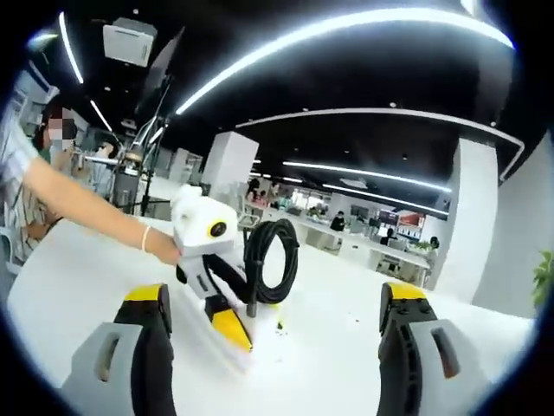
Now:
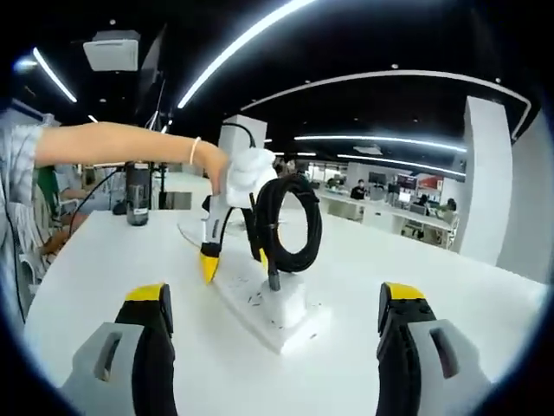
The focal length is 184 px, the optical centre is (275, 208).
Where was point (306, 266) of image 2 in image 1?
[280, 300]
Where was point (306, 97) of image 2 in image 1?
[302, 124]
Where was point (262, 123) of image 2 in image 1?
[254, 143]
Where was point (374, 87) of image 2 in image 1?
[369, 122]
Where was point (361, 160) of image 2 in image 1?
[345, 192]
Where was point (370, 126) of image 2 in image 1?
[359, 159]
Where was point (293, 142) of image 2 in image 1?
[281, 166]
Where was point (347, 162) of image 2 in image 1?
[331, 192]
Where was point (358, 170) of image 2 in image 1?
[341, 201]
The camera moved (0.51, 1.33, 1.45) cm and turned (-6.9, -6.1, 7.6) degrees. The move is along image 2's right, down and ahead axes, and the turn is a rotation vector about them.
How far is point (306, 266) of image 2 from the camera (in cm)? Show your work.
In image 1: (280, 300)
Lens distortion: too large to triangulate
Depth ≈ 18.0 cm
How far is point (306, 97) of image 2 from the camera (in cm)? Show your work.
In image 1: (302, 124)
Lens distortion: too large to triangulate
Depth ≈ 333.3 cm
